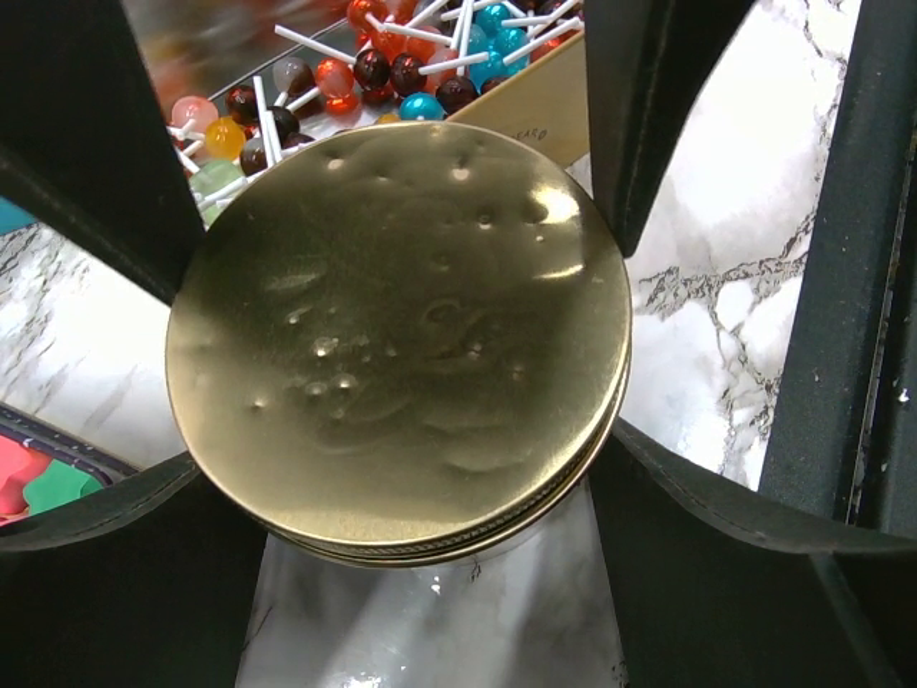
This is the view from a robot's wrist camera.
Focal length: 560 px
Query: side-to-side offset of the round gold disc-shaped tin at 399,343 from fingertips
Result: Something like 0.4 centimetres left.
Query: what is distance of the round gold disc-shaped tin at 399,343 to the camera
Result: Looks like 9.3 centimetres.
